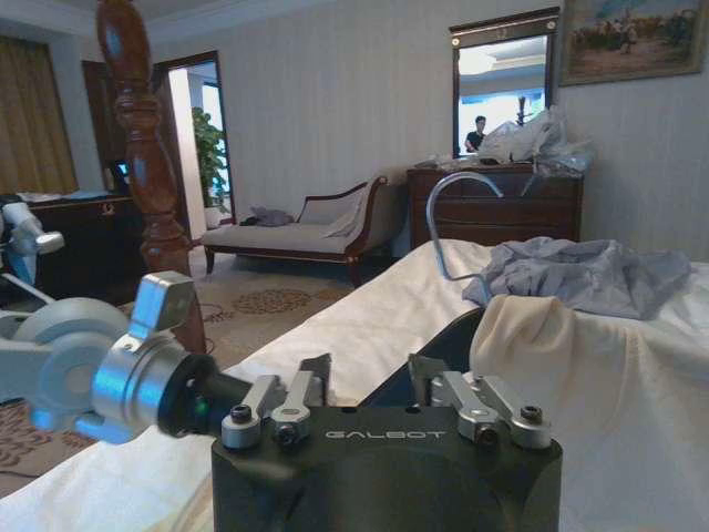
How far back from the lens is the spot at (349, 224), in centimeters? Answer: 334.6
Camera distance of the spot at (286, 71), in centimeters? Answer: 400.3
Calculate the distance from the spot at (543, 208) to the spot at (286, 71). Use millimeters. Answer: 2627
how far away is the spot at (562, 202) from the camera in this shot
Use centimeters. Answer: 276.2
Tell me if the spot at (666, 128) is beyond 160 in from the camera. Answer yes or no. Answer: No.
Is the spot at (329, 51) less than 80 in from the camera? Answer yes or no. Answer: No.
